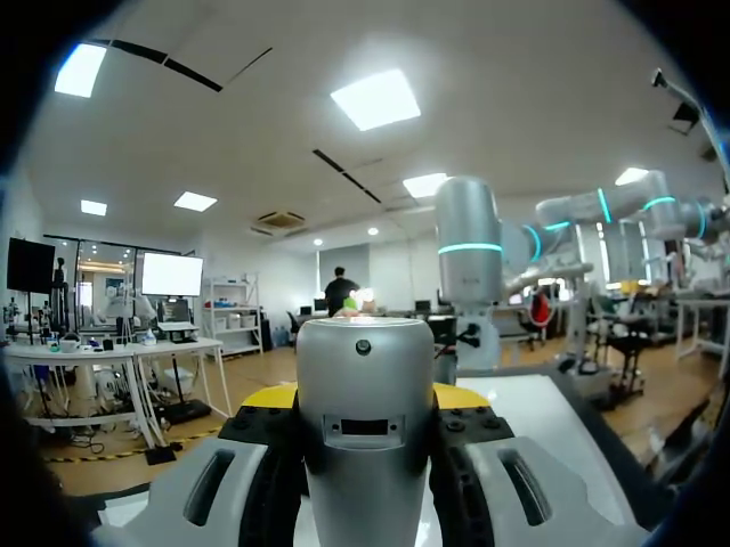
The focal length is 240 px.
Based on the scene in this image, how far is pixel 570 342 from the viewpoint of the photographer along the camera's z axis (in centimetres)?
159.5

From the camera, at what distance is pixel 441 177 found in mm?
3014

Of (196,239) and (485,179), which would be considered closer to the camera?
(485,179)

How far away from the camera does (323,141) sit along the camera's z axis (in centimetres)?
216.5

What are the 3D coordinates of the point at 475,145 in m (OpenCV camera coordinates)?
(1.179, -1.545, 2.233)

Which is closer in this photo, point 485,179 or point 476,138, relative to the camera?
point 476,138

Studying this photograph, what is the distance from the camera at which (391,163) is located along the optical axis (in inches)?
106.57

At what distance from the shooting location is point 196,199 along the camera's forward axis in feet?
9.159

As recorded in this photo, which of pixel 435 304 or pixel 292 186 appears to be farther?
pixel 435 304

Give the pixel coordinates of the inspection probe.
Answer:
[365, 457]

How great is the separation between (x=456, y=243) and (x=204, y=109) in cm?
233.1

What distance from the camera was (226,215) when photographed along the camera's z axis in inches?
142.92

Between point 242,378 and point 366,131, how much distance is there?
11.173 ft

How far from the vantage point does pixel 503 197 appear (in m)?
3.544

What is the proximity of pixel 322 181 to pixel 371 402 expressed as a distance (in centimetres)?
332.1

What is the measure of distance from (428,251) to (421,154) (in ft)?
9.442

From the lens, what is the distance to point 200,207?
10.045 feet

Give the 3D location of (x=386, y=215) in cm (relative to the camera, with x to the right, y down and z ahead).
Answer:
(28.2, -120.1, 428.8)
